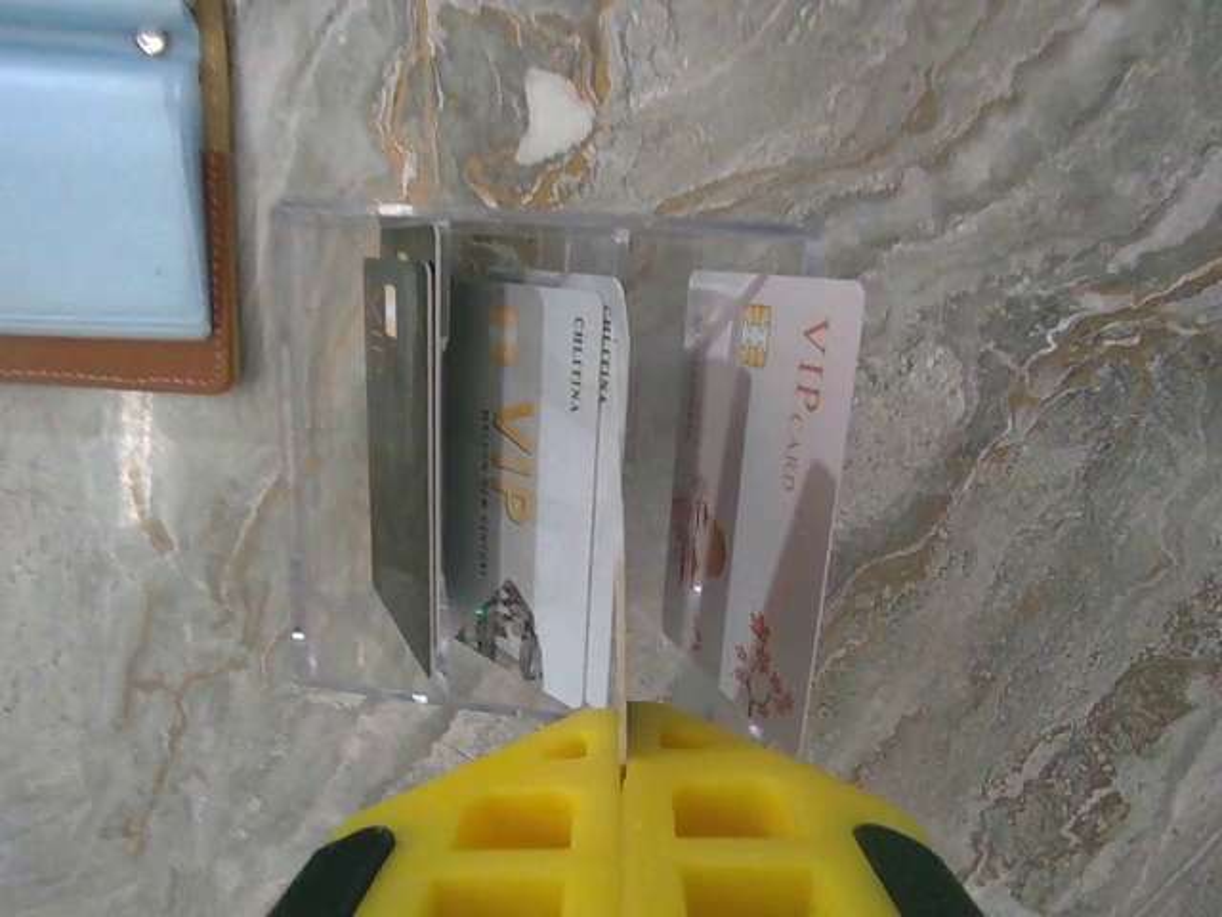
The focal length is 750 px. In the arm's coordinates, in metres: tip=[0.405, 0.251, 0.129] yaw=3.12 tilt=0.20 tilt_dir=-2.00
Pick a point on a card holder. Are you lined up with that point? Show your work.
Card holder: pixel (117, 163)
Spot straight below the gripper: (596, 570)
Offset right in the picture ≈ -0.102 m
Offset up in the picture ≈ 0.081 m
Picture right, in the arm's axes = (cos(yaw), sin(yaw)) = (cos(3.12), sin(3.12)) = (-1.000, 0.022)
Picture up, in the arm's axes = (-sin(yaw), cos(yaw)) = (-0.022, -1.000)
Move = offset right × picture right + offset up × picture up = -0.102 × (-1.000, 0.022) + 0.081 × (-0.022, -1.000) = (0.100, -0.083) m
Goal = tip + move = (0.405, 0.251) + (0.100, -0.083) = (0.505, 0.168) m
Distance to move = √(0.100² + (-0.083)²) = 0.130 m
Lined up (within 0.02 m)? 0.130 ≥ 0.02, so no
